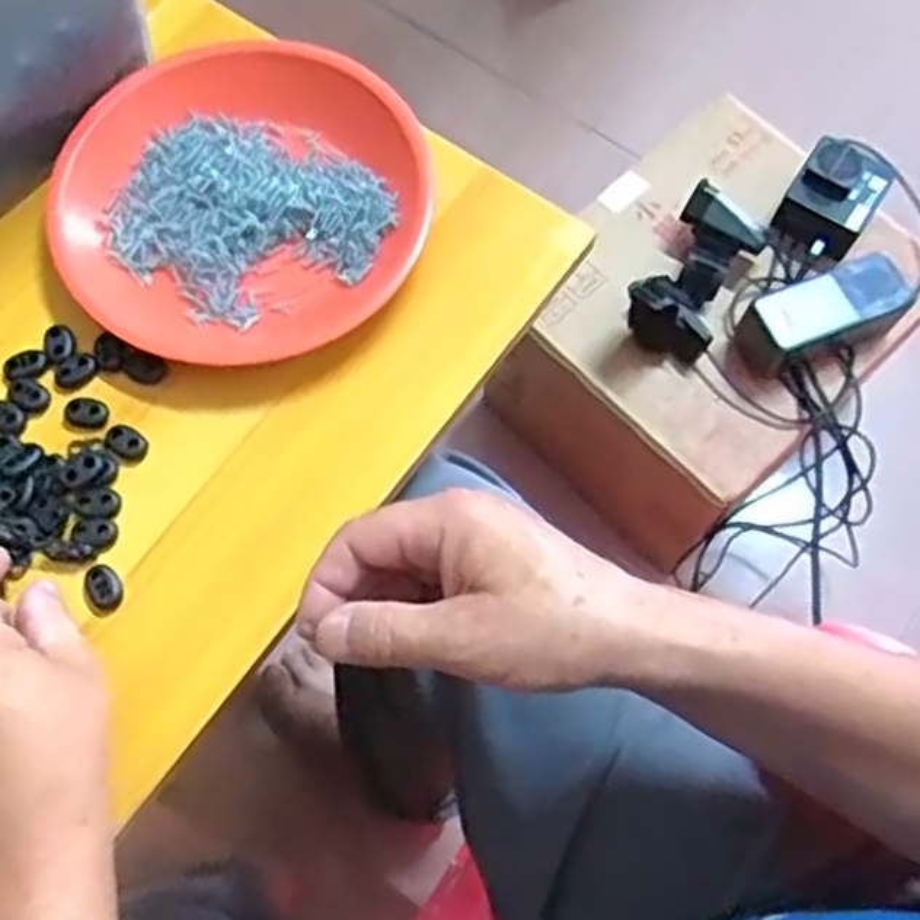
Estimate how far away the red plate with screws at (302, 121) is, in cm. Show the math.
Edge pixels: (46, 203), (433, 203)
True size ≈ 20.5 cm
Size in the image = 433 - 46 = 387 px
Focal length ≈ 920 px
Depth = focal length × true size / size in the image = 920 × 20.5 / 387 = 48.7 cm
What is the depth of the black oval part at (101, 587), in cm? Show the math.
Edge pixels: (103, 564), (103, 616)
True size ≈ 2.4 cm
Size in the image = 616 - 564 = 52 px
Depth = focal length × true size / size in the image = 920 × 2.4 / 52 = 42.5 cm
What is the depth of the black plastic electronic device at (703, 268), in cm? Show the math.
Edge pixels: (740, 210), (646, 350)
True size ≈ 14.0 cm
Size in the image = √((740 - 646)² + (350 - 210)²) = 169 px
Depth = focal length × true size / size in the image = 920 × 14.0 / 169 = 76.2 cm
